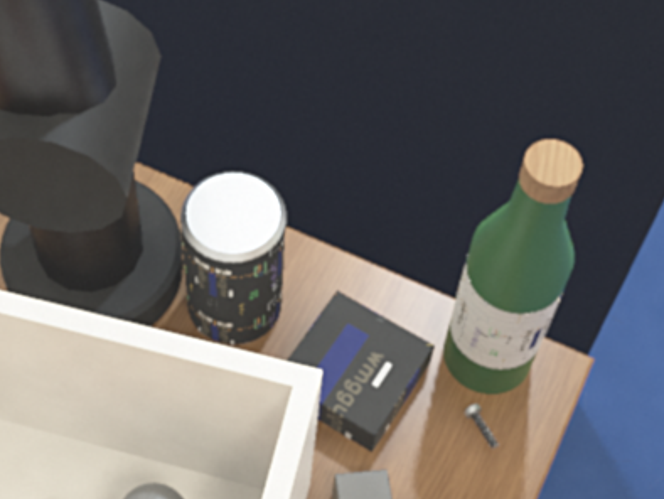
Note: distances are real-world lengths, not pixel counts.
1. So how far is the spot at pixel (x=80, y=14) from the spot at pixel (x=358, y=231)?
0.83 meters
2. So how far is the spot at pixel (x=263, y=61) from the spot at pixel (x=236, y=164)?
0.20 meters
3. So how far is the spot at pixel (x=359, y=430) from the spot at pixel (x=268, y=160)?
0.63 meters
4. Find the depth of the spot at pixel (x=263, y=61).
1.30 meters
